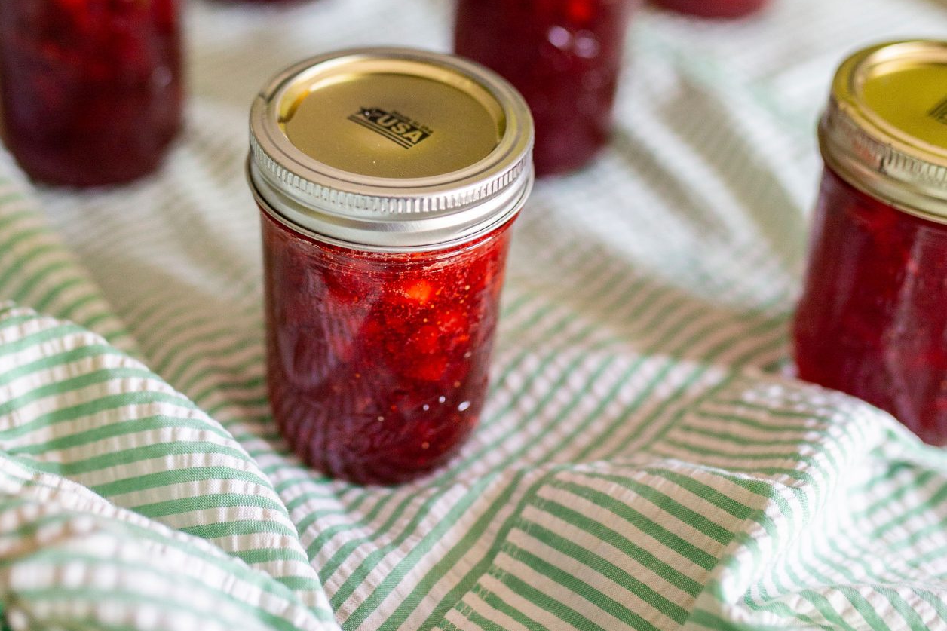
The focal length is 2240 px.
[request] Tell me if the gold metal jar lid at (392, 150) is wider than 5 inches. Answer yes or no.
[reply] No
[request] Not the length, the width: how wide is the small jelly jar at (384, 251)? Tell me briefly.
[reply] That'd be about 2.5 inches.
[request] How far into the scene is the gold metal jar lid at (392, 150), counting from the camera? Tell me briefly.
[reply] 23.2 inches or so.
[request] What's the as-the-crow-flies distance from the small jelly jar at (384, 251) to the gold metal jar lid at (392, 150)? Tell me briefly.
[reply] The distance is about 1.4 inches.
